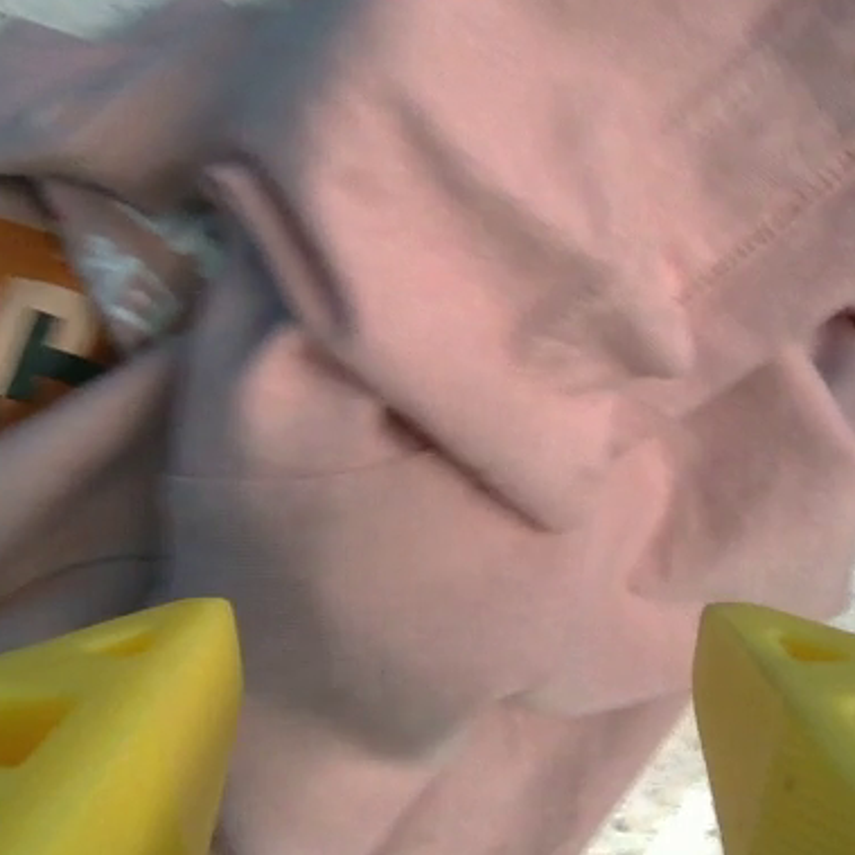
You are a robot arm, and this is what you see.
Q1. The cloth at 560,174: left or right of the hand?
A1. Going by the photo, right.

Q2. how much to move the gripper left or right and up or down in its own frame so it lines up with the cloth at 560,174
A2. Move 1.5 cm to the right and 2.8 cm up.

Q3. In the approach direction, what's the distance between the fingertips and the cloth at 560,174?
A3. 7.7 cm from the fingertips.

